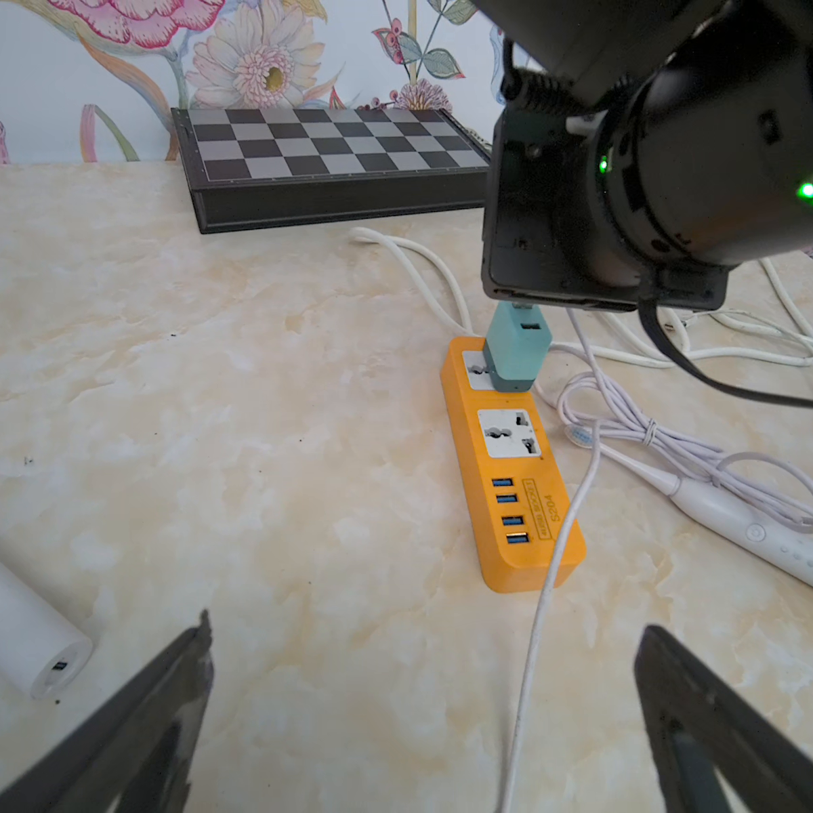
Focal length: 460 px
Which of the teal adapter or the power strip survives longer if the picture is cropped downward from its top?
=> the power strip
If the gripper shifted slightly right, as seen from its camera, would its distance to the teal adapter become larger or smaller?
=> smaller
